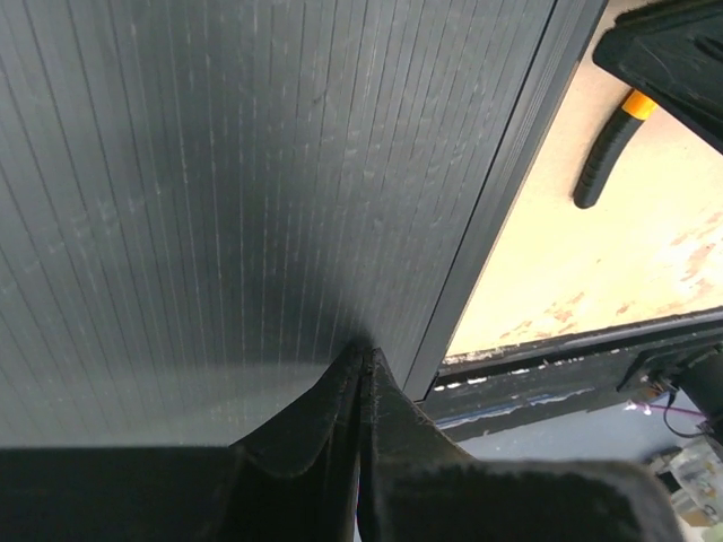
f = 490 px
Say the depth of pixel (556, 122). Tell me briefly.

The z-distance from the camera to pixel (556, 122) is 237 millimetres.

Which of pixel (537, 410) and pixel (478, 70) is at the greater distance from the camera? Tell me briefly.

Between pixel (537, 410) and pixel (478, 70), the object deeper in the scene is pixel (537, 410).

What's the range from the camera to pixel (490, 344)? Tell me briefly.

From where the picture was taken, pixel (490, 344) is about 381 millimetres away.

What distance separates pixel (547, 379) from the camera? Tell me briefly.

Along the camera's viewing axis, pixel (547, 379) is 456 millimetres out.

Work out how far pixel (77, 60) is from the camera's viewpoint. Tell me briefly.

The camera sees pixel (77, 60) at a depth of 70 millimetres.

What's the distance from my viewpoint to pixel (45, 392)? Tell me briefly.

Pixel (45, 392) appears at a camera distance of 115 millimetres.

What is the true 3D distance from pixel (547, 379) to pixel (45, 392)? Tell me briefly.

As the crow flies, pixel (547, 379) to pixel (45, 392) is 430 millimetres.

